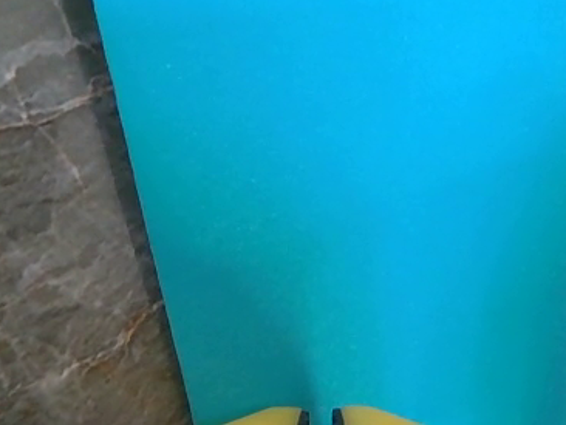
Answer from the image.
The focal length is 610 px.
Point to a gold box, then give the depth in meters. I can't answer that: there isn't a gold box in the photo.
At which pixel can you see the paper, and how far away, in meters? (336, 116), 0.093 meters
